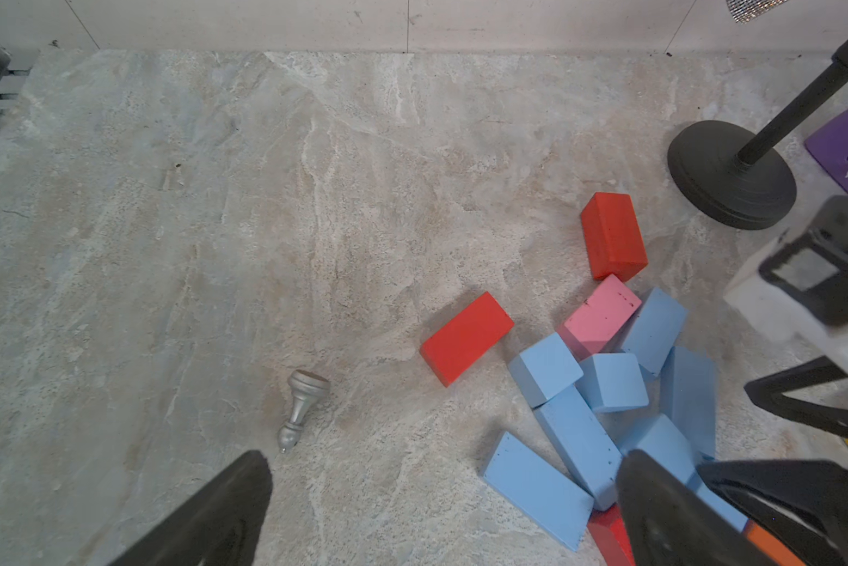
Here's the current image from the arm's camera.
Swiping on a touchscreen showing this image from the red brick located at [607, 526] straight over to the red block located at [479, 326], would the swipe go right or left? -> Left.
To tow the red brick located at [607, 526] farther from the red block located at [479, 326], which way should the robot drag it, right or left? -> Right.
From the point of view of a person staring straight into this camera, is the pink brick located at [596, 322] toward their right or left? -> Left.
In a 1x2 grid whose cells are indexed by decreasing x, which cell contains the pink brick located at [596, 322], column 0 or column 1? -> Column 0.
